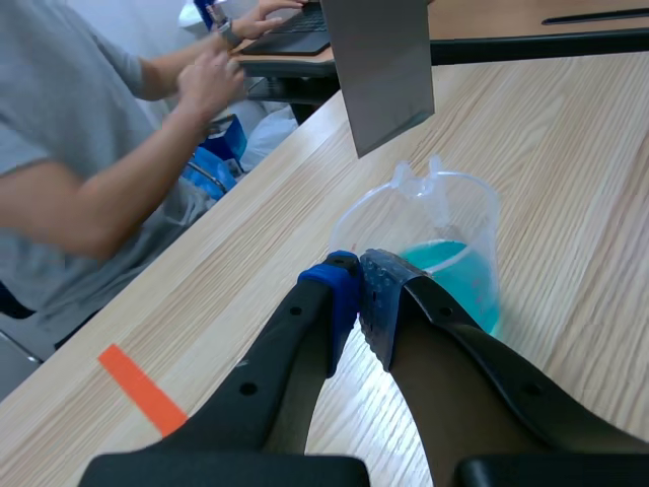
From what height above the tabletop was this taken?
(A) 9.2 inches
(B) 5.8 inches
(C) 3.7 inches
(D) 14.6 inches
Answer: (A)
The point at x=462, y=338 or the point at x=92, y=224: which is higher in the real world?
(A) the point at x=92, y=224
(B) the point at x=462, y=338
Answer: (B)
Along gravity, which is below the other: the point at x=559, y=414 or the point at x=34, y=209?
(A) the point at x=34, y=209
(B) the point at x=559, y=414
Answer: (A)
